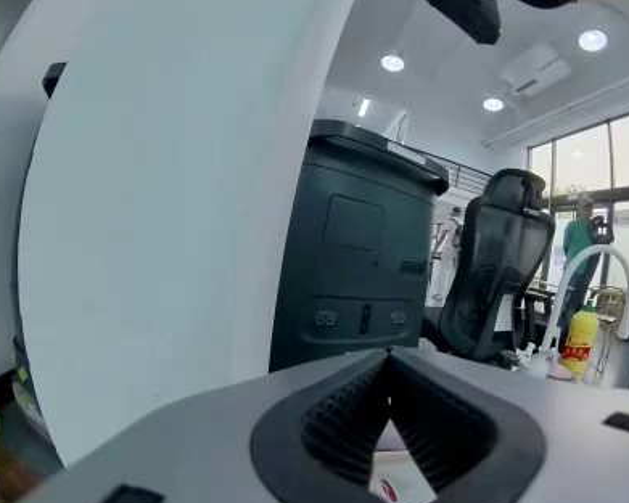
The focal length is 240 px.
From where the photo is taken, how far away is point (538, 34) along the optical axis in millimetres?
2000

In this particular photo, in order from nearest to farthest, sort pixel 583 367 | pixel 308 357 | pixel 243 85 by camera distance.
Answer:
pixel 243 85 → pixel 583 367 → pixel 308 357

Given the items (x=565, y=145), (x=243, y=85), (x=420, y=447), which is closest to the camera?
(x=420, y=447)

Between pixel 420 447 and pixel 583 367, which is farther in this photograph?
pixel 583 367

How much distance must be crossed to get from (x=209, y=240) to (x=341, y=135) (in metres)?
0.459

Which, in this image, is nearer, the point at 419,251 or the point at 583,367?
the point at 583,367

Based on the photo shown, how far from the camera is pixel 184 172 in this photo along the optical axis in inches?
6.03

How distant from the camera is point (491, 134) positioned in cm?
513.7

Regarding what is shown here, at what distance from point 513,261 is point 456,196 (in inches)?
232.38

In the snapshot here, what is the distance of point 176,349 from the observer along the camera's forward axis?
6.21 inches

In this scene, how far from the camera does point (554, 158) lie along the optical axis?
3.665 metres

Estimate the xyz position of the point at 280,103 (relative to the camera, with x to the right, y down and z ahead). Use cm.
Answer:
(-2.8, -10.0, 15.4)

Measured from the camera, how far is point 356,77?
520.3 cm

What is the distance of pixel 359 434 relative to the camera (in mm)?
85

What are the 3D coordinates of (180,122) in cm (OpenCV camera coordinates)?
(-9.4, -8.3, 15.1)

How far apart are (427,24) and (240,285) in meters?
5.446

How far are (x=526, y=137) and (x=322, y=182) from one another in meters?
7.016

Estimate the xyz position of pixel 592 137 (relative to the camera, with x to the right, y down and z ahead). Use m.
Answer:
(5.658, -2.468, 2.556)

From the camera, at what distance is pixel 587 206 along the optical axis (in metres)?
1.660

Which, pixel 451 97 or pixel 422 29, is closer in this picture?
pixel 422 29

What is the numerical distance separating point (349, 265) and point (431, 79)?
6.097 meters

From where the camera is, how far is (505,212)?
697 millimetres

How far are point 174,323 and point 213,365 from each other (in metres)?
0.037
